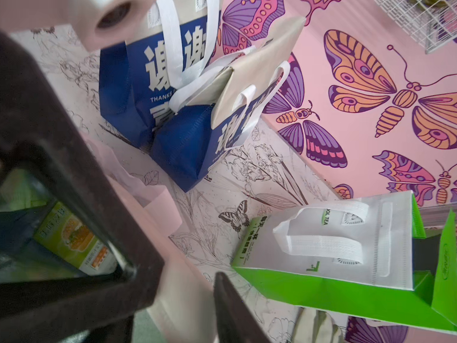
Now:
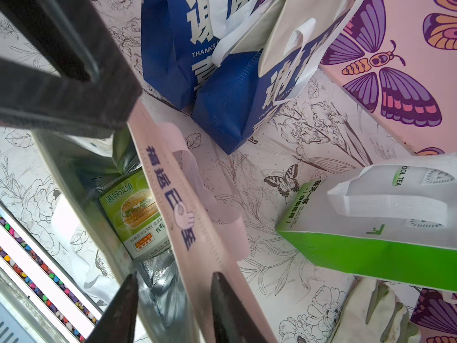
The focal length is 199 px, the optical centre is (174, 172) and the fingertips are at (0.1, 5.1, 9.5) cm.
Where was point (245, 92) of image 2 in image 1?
[200, 139]
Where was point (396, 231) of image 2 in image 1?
[328, 268]
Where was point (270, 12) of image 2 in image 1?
[220, 78]
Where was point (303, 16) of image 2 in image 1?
[246, 83]
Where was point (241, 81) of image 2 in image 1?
[196, 128]
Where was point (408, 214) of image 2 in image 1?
[336, 253]
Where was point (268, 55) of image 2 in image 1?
[220, 111]
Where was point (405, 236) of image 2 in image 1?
[335, 273]
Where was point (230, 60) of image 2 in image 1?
[186, 110]
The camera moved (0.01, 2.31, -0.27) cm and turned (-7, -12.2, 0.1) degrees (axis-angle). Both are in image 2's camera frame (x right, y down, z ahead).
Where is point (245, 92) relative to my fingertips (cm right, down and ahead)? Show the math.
Match in image 1: (200, 139)
Lens distortion: small, but non-square pixels can throw off triangulation
Estimated depth ≈ 27.8 cm
Right of the camera ≈ 9.8 cm
Down from the camera ≈ -10.4 cm
From the fingertips = (right, down, depth) - fingertips = (9.8, -10.4, 27.8) - (0.1, 5.1, 9.5) = (9.7, -15.5, 18.3) cm
Between the fingers? no
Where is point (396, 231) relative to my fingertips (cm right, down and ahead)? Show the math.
Match in image 1: (328, 268)
Lens distortion: small, but non-square pixels can throw off triangulation
Estimated depth ≈ 21.6 cm
Right of the camera ≈ 24.1 cm
Down from the camera ≈ 5.9 cm
From the fingertips = (right, down, depth) - fingertips = (24.1, 5.9, 21.6) - (0.1, 5.1, 9.5) = (24.0, 0.8, 12.1) cm
Between the fingers? no
